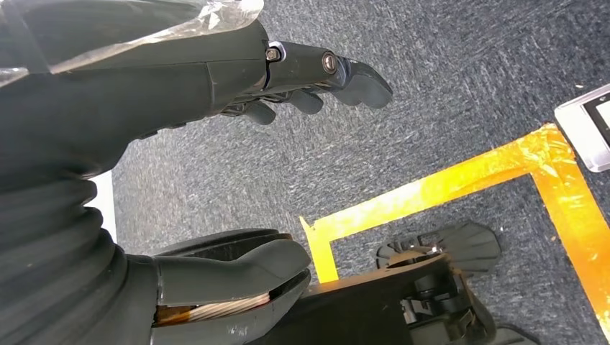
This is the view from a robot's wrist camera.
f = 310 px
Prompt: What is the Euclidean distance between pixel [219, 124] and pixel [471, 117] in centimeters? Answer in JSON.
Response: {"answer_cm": 70.8}

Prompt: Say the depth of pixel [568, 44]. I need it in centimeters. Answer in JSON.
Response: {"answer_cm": 49.3}

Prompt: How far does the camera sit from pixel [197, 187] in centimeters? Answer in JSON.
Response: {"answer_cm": 101.3}

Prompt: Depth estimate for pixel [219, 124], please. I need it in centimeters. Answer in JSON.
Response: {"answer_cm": 97.7}

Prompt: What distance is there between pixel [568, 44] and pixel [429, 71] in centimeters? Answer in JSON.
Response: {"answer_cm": 21.3}

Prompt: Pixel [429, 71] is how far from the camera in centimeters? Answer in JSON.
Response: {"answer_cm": 61.3}

